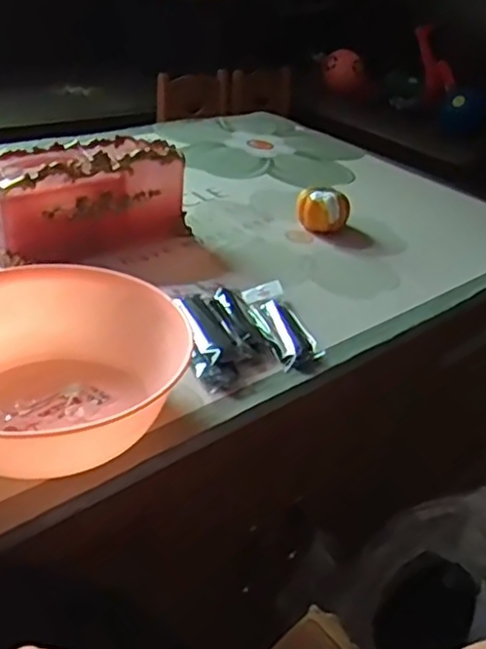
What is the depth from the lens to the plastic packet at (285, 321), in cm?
75.7
